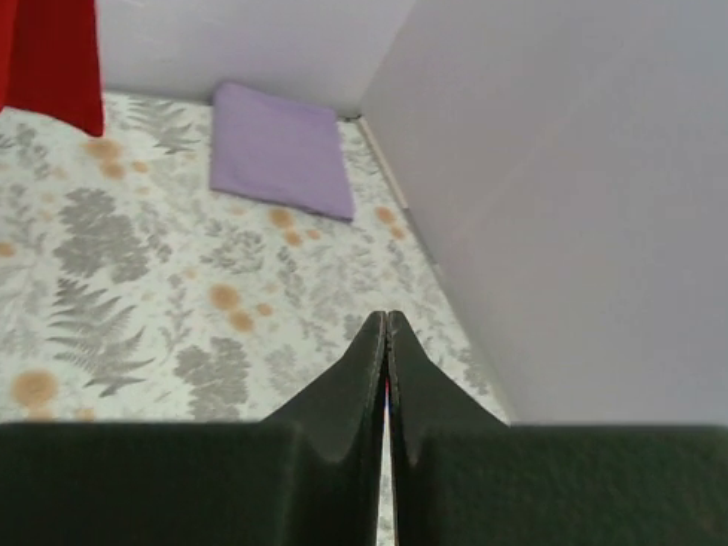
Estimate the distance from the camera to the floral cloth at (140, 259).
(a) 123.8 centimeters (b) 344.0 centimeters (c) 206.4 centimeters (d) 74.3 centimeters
(d)
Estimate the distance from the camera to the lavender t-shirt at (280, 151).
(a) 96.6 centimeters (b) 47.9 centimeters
(a)
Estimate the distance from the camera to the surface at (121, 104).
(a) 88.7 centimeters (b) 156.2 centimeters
(a)
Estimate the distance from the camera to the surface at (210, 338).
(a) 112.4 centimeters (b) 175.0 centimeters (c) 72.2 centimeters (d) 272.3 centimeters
(c)
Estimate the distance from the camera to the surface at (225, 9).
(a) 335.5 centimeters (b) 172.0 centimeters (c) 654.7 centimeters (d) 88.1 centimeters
(d)
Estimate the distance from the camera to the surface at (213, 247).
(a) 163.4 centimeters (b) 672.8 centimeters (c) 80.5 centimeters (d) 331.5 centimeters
(c)
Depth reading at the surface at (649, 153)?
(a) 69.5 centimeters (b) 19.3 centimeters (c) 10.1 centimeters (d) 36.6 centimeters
(a)
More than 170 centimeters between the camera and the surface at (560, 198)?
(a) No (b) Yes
(a)
